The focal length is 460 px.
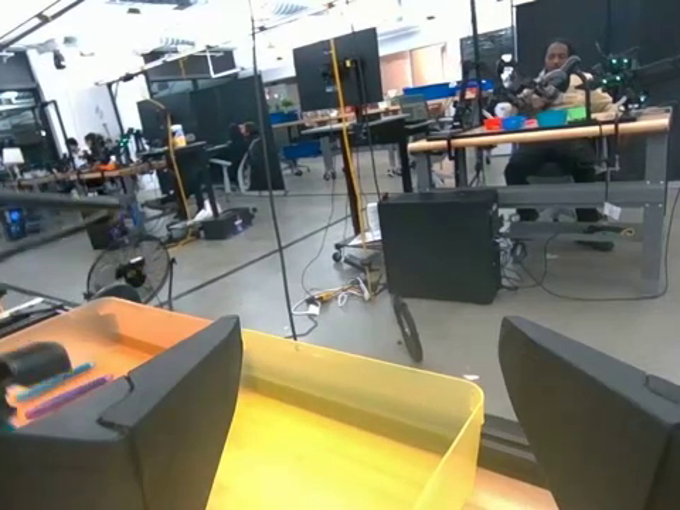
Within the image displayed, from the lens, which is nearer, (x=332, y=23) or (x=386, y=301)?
(x=386, y=301)

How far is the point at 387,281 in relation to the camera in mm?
2731

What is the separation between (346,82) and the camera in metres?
2.853

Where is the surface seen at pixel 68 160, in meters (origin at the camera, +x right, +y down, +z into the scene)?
(-3.341, -1.160, 5.555)

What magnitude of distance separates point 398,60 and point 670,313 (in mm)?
4124

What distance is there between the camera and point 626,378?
0.244ft

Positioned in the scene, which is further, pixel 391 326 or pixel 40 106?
pixel 40 106

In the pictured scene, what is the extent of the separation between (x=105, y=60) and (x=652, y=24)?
5.720m

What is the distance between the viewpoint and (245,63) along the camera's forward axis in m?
5.839

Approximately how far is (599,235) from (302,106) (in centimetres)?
205.4

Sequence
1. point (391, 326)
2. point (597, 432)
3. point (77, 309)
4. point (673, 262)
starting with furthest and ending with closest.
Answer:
point (673, 262) → point (391, 326) → point (77, 309) → point (597, 432)

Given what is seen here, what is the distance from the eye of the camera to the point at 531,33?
407.2cm

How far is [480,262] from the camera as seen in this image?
7.903 feet

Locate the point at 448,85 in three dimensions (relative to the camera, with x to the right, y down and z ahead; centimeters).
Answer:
(122.1, -190.8, 520.2)

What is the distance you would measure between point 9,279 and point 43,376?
520.5cm

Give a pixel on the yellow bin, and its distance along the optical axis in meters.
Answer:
(349, 411), 0.385 meters

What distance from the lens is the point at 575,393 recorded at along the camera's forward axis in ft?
0.263

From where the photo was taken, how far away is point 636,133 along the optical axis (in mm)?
1990
